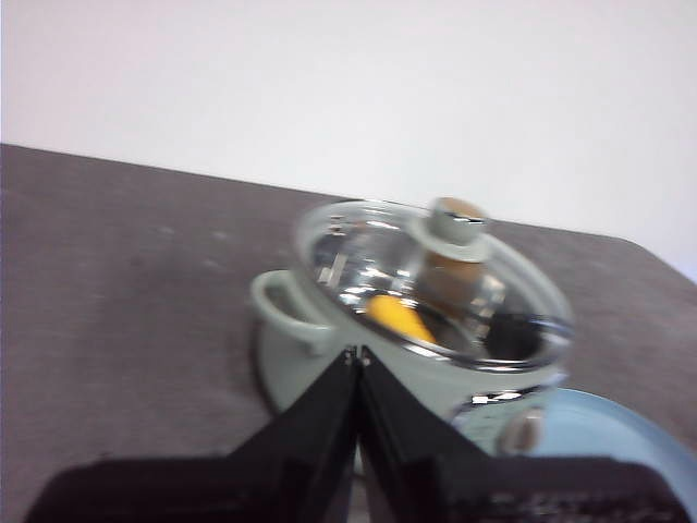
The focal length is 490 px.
What is the depth gap between the gripper fingertips and the lid, along the approach direction only, in cm?
31.6 centimetres
Checking alignment with the lid: does the arm go left or right?
right
